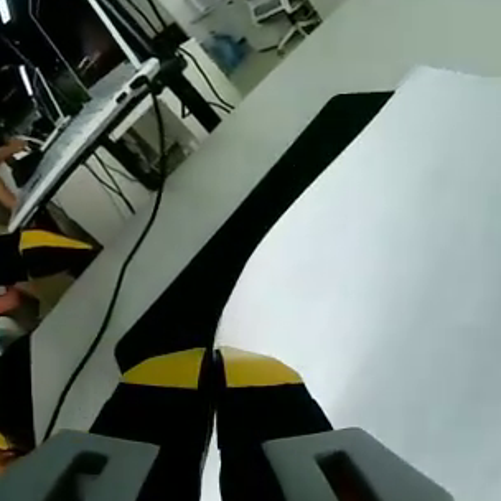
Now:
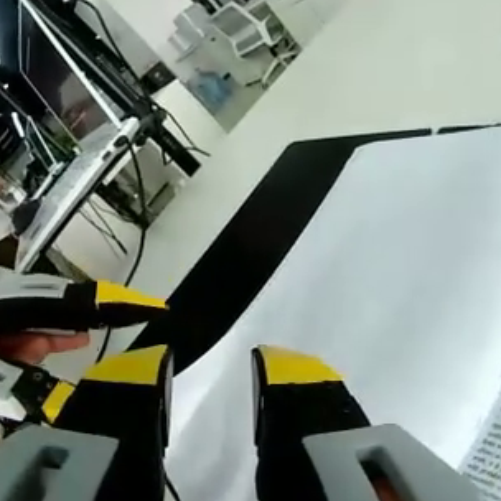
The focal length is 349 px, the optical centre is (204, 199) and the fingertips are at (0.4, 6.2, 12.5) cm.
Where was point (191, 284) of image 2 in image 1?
[215, 249]
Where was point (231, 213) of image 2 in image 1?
[267, 167]
